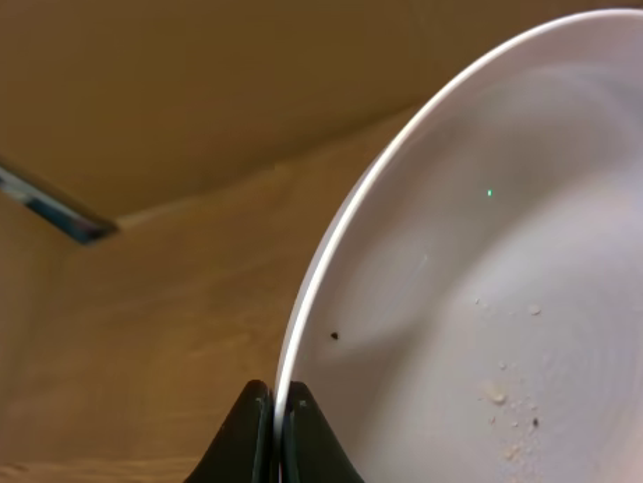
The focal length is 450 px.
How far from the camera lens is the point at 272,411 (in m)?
0.086

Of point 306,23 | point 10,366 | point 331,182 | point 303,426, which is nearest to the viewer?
point 303,426

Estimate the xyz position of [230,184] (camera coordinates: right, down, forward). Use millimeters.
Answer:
(-135, -83, 658)

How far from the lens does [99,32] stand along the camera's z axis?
0.479m

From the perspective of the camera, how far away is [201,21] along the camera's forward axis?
0.462 meters

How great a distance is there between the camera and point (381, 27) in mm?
464

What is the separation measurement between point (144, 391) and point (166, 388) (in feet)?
0.120

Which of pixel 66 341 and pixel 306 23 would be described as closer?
pixel 306 23

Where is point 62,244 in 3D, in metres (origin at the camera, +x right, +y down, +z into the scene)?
(-0.499, 0.007, 0.823)

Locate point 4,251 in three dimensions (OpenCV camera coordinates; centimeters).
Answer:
(-54.6, 1.8, 72.6)

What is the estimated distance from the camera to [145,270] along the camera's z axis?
2.123 feet

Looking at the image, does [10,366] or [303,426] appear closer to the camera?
[303,426]

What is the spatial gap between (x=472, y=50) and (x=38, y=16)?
1.535 feet

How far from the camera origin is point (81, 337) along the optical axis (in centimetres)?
63.4

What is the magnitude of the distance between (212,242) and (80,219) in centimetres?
38.0

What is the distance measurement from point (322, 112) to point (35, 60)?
356 mm

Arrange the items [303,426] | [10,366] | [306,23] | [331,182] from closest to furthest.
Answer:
[303,426]
[306,23]
[331,182]
[10,366]

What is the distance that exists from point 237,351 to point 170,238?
0.262 metres

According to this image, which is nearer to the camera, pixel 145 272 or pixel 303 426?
pixel 303 426

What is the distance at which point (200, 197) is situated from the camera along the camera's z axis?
68.3 cm

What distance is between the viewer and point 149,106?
566mm

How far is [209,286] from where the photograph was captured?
1.810 feet

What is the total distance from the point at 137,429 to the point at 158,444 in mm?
43
